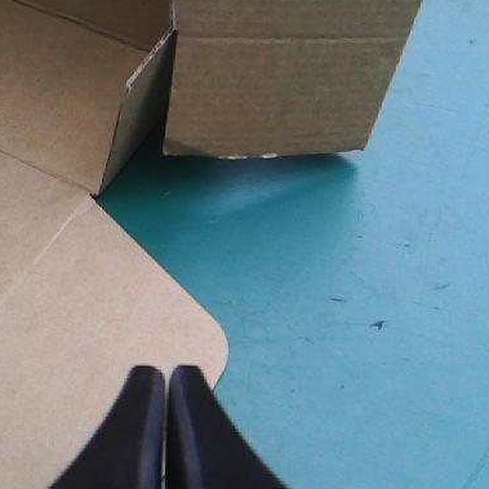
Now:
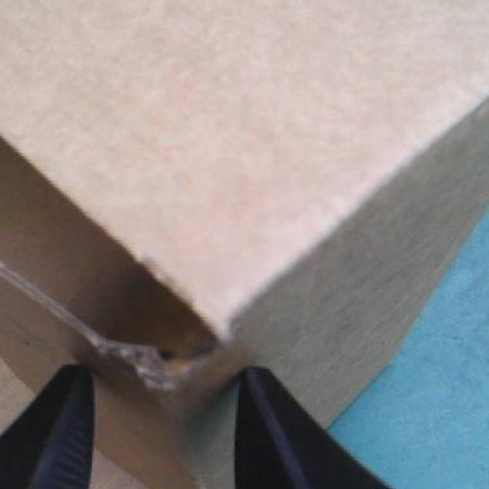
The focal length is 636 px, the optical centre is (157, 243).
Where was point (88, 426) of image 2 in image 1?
on the gripper
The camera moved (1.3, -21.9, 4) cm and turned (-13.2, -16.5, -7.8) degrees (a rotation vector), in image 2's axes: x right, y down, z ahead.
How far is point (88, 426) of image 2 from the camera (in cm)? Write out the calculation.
In image 1: it moves with the camera, so can't triangulate
Estimated depth ~ 11.1 cm
